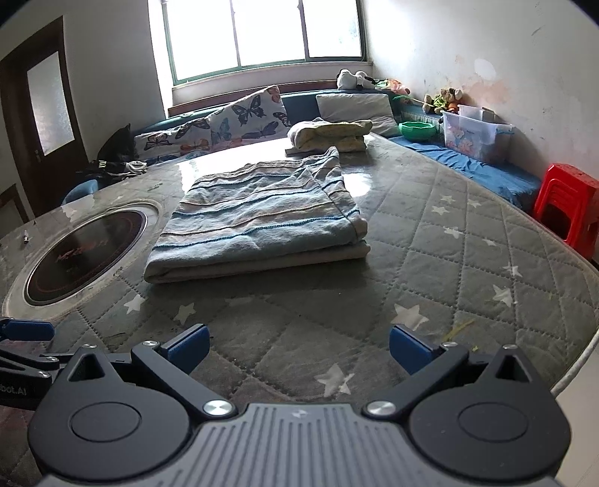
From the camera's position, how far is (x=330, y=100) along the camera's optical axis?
6.056 feet

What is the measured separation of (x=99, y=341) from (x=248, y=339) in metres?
0.136

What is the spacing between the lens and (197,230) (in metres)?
0.271

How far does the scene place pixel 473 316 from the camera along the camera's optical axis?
16.7cm

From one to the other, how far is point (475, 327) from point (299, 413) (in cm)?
15.9

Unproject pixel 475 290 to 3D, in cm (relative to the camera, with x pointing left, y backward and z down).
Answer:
(-13.8, -18.6, 2.4)

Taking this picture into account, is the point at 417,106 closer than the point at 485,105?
No

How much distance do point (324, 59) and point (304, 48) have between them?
245 millimetres

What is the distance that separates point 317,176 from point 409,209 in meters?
0.110

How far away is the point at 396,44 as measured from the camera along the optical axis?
6.186 feet

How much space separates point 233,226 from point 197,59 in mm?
2887

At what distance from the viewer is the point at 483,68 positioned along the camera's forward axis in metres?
1.181

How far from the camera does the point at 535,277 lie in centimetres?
18.3

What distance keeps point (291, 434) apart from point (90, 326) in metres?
0.243

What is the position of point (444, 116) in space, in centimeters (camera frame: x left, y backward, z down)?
(-92.5, -143.1, -91.2)

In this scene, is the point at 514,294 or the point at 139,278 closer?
the point at 514,294

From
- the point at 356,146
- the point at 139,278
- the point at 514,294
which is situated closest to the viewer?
the point at 514,294

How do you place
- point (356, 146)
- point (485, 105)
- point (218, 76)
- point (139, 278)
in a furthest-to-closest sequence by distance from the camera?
point (218, 76)
point (485, 105)
point (356, 146)
point (139, 278)

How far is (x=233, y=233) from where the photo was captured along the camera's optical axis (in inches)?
9.77

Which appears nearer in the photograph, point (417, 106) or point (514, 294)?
point (514, 294)

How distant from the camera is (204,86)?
7.164 feet

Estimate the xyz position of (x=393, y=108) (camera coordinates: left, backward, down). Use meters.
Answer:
(-0.776, -1.961, -1.247)

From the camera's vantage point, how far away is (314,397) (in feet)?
0.459
